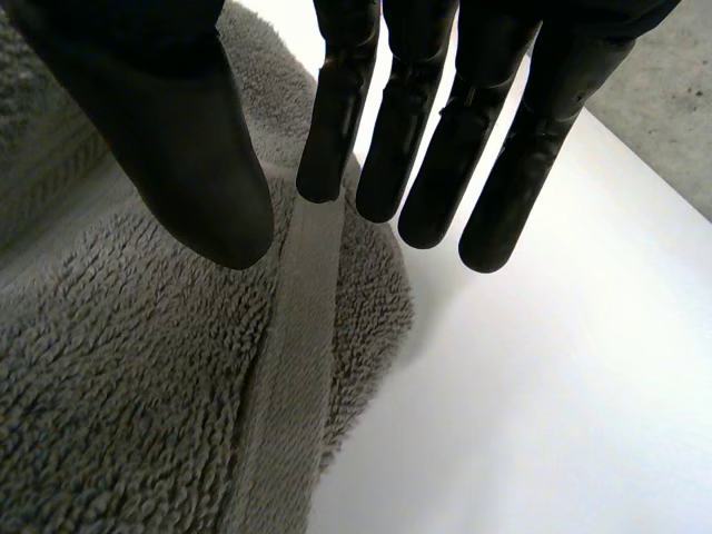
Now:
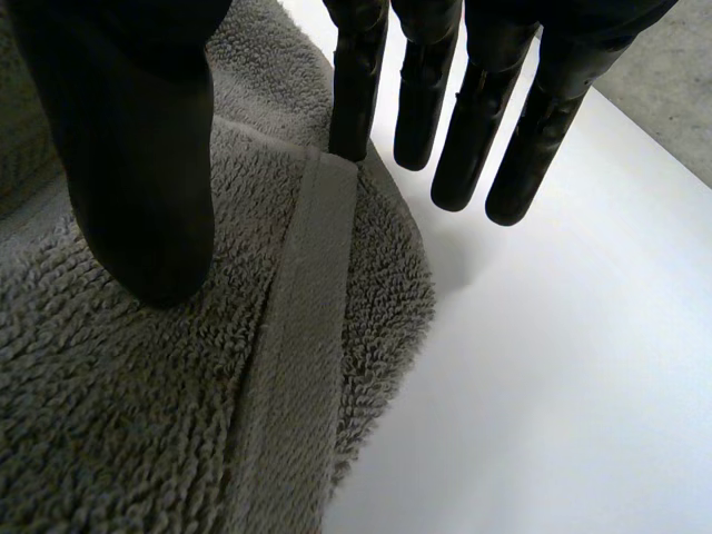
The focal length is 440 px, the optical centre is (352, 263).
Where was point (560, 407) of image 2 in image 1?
[536, 408]
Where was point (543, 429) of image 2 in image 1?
[520, 429]
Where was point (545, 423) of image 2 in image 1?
[522, 422]
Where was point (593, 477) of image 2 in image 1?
[565, 473]
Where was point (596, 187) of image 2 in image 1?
[577, 199]
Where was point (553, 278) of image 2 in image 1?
[533, 286]
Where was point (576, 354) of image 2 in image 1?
[553, 358]
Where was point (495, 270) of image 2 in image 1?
[478, 279]
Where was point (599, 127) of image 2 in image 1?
[581, 140]
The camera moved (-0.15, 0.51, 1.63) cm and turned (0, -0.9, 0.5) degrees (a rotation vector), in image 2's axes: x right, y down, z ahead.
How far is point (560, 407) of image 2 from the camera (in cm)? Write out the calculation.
Same point in image 1: (536, 408)
Lens distortion: small
With the camera's turn undone = (536, 408) rotated by (0, 0.9, -0.5) degrees = (545, 407)
Parallax in x = 545 - 560 = -15 px
Pixels from centre = 545 - 352 = 193 px
Depth = (focal length * move right - pixels from centre * move ahead) / parallax = (440 * (-0.15) - 193 * 1.63) / (-15) = (-66 - 314.59) / (-15) = -380.59 / (-15) = 25.4 cm
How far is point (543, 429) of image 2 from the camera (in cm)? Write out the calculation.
Same point in image 1: (520, 429)
Lens distortion: small
With the camera's turn undone = (520, 429) rotated by (0, 0.9, -0.5) degrees = (529, 429)
Parallax in x = 529 - 543 = -14 px
Pixels from centre = 529 - 352 = 177 px
Depth = (focal length * move right - pixels from centre * move ahead) / parallax = (440 * (-0.15) - 177 * 1.63) / (-14) = (-66 - 288.51) / (-14) = -354.51 / (-14) = 25.3 cm
